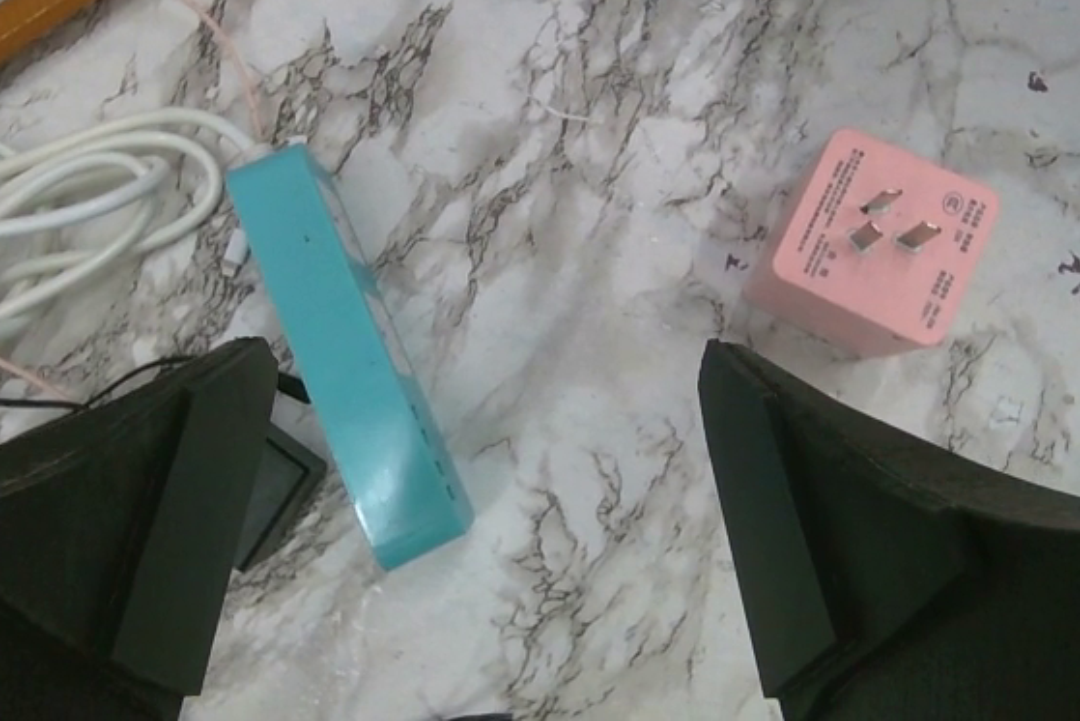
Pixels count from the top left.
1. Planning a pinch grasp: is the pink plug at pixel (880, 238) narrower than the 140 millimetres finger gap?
Yes.
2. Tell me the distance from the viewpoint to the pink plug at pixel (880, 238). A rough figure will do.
10 inches.
